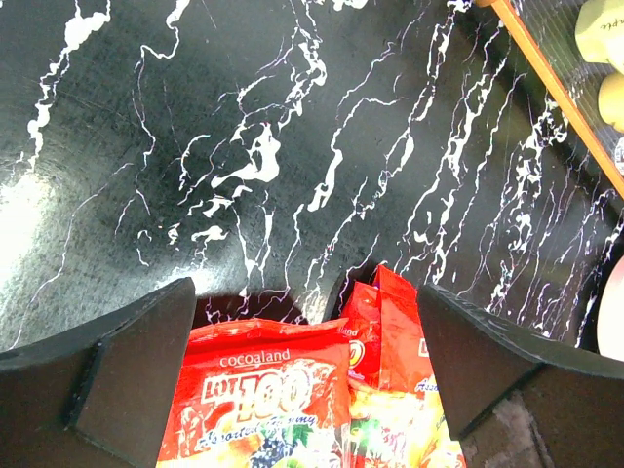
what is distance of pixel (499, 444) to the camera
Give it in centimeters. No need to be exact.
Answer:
9 cm.
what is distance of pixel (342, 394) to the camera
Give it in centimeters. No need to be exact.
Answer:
25 cm.
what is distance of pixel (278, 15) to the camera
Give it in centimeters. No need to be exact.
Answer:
26 cm.
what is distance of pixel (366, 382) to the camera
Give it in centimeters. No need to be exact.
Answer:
28 cm.
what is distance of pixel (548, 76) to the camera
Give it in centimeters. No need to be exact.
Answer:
36 cm.
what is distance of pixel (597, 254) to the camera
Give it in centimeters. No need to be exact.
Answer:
49 cm.
